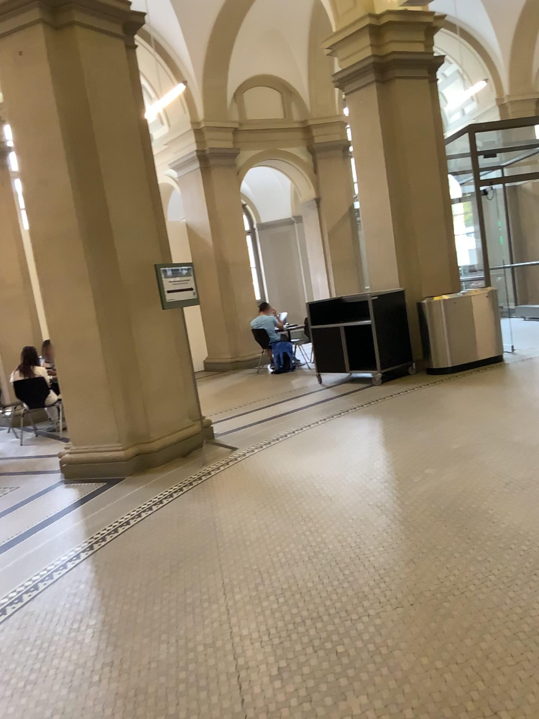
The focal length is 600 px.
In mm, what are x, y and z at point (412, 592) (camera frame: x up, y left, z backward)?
(-1053, -636, -2686)

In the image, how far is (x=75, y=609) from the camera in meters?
3.04

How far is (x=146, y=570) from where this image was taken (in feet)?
11.0

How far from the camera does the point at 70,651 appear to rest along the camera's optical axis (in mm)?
2670

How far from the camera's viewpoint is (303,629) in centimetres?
255

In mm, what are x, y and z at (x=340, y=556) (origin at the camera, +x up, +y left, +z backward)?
(-1046, -364, -3158)

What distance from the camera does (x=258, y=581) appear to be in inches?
119

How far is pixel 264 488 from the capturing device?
174 inches

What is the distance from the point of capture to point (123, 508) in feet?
14.4

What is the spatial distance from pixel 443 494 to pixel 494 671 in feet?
5.52

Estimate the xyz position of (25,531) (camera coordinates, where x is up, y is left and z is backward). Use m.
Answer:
(-1.22, 1.73, -4.23)

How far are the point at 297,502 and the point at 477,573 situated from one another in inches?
58.6

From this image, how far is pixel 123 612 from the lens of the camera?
293 cm

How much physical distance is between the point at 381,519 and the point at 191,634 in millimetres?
1373

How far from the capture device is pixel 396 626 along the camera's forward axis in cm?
246
